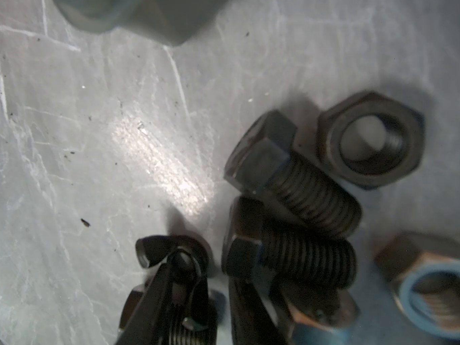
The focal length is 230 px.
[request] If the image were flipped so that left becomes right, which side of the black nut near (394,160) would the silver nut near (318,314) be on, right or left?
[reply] right
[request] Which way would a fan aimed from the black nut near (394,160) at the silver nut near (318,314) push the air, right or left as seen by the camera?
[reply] left
